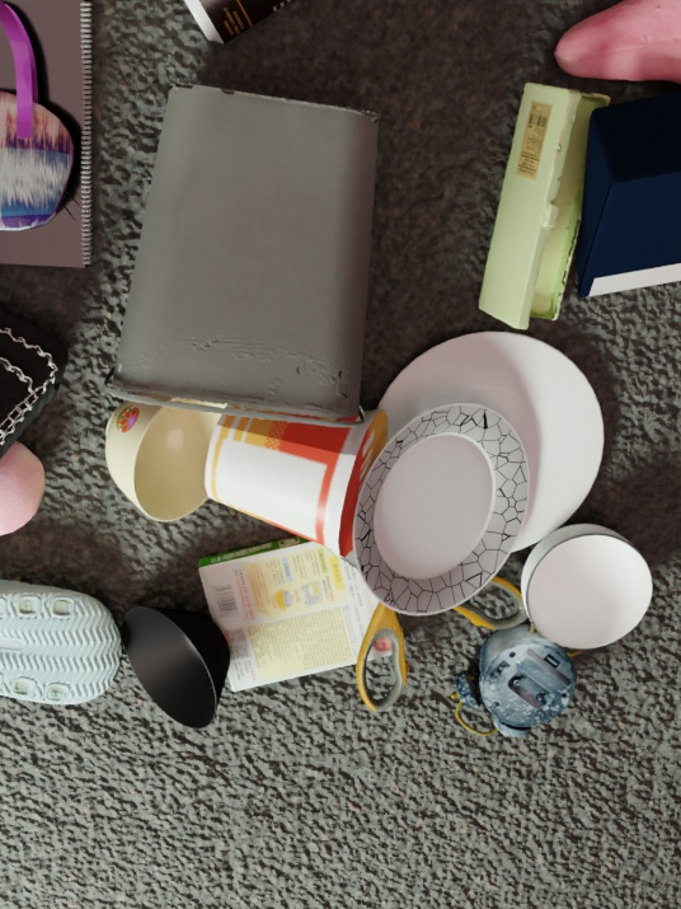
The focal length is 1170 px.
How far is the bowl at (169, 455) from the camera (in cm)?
98.0
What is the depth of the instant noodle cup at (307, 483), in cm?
96.8
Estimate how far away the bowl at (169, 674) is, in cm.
105.1
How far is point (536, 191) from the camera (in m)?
0.903
